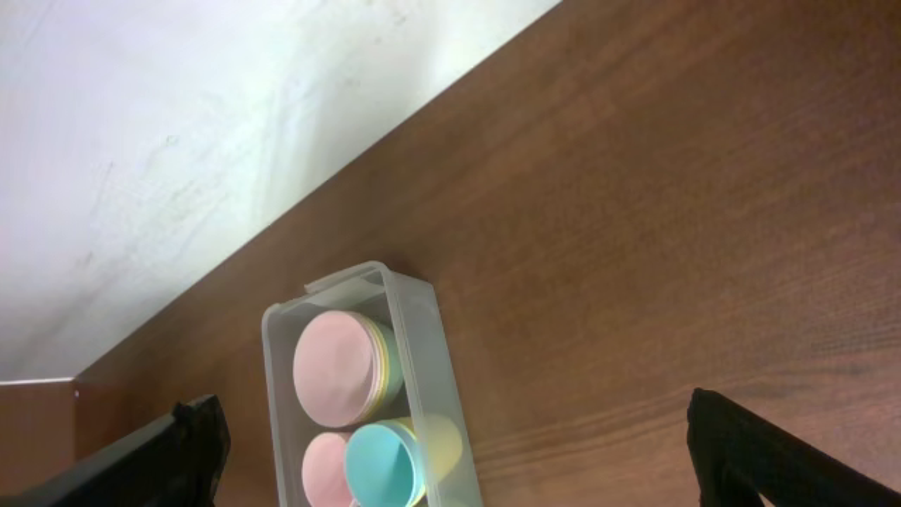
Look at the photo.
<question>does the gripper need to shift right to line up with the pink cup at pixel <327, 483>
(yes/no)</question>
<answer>no</answer>
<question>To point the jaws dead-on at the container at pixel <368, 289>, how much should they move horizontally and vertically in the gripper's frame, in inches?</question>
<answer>Shift 3.4 inches to the left and 6.8 inches down.</answer>
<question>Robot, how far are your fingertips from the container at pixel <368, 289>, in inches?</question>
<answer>Around 16.1 inches to the container at pixel <368, 289>.</answer>
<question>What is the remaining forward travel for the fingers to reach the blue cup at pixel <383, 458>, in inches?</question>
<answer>8.5 inches from the fingertips.</answer>
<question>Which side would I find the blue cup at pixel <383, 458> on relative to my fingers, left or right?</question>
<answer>My answer: left.</answer>
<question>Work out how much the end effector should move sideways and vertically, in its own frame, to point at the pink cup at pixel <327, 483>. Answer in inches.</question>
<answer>The alignment correction needed for the pink cup at pixel <327, 483> in the end effector's frame is 4.7 inches to the left and 12.6 inches down.</answer>
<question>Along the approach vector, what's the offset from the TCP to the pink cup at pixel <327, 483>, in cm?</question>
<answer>Roughly 23.7 centimeters ahead of the tips.</answer>
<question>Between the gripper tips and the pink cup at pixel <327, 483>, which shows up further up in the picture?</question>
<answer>In the picture, the gripper tips appear further up.</answer>
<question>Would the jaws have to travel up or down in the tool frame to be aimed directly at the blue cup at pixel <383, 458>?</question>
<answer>In gripper coordinates, pointing straight at the blue cup at pixel <383, 458> requires the gripper to move down.</answer>
